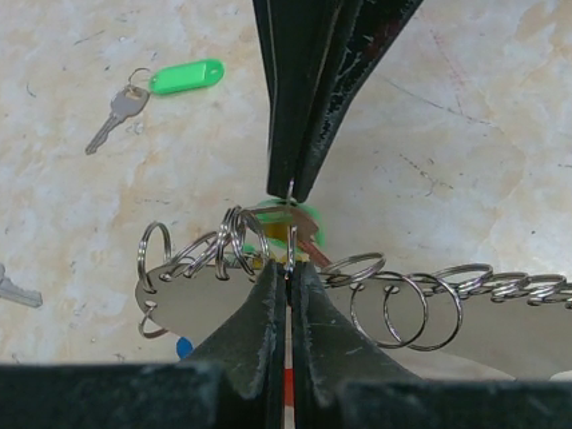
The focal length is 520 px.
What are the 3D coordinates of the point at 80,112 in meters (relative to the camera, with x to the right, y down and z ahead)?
(-0.132, -0.065, 0.334)

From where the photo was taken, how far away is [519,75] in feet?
0.877

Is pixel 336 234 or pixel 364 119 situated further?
pixel 364 119

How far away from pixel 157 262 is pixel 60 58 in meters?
0.189

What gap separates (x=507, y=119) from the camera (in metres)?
0.258

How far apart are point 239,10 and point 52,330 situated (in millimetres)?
226

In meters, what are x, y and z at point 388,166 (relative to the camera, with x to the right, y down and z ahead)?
(0.051, -0.024, 0.262)

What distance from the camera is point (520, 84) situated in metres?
0.265

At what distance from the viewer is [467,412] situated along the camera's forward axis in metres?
0.032

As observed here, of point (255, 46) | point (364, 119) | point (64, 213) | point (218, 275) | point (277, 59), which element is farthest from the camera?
point (255, 46)

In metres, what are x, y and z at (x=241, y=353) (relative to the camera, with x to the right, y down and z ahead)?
(-0.007, 0.022, 0.085)

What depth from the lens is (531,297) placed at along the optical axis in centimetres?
14.5

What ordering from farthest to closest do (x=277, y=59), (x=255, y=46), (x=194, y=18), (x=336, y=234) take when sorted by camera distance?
(x=194, y=18) > (x=255, y=46) > (x=336, y=234) > (x=277, y=59)

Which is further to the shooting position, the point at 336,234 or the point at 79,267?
the point at 79,267

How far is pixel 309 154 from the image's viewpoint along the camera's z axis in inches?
5.69

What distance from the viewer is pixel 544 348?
0.520 ft

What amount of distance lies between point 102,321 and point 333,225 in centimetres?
12.5

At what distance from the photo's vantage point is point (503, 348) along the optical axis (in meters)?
0.161

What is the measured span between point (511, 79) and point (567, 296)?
15.8cm

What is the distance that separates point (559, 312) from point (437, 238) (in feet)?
0.310

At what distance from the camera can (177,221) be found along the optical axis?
278mm

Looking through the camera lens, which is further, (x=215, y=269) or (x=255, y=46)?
(x=255, y=46)

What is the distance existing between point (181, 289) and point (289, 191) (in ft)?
0.154
